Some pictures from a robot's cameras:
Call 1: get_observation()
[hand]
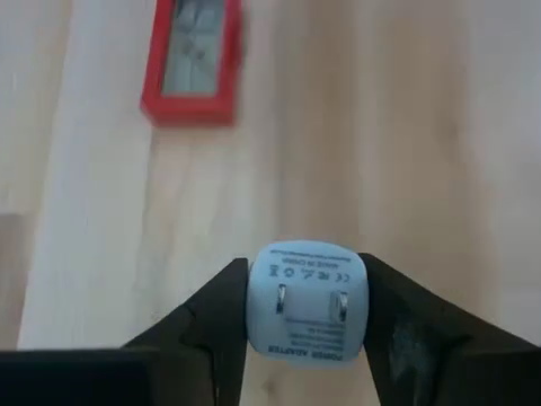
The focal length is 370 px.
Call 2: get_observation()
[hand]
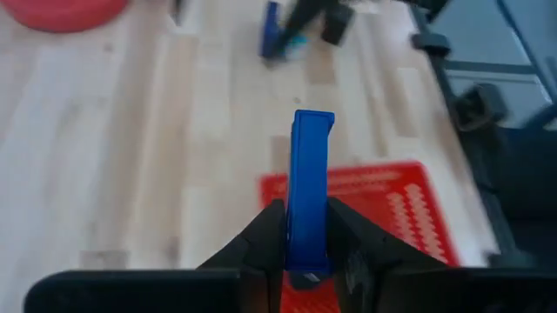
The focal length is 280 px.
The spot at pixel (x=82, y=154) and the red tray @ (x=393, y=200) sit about 0.32 m from each other.
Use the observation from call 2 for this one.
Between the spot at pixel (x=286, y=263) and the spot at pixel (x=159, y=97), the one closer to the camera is the spot at pixel (x=286, y=263).
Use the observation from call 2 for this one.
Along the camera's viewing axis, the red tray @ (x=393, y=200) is 0.29 m out.
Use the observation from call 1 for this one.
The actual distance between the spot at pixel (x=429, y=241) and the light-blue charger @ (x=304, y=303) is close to 0.08 m.
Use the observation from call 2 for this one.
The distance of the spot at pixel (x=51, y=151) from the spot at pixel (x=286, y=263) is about 0.29 m.
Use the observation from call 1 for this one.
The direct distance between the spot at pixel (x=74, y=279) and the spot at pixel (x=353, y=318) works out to 0.11 m.
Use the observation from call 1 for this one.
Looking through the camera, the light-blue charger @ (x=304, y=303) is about 0.09 m away.
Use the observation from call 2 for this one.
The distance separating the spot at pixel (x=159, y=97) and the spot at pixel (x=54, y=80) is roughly 0.11 m.
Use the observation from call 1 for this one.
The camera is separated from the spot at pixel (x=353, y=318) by 0.09 m.
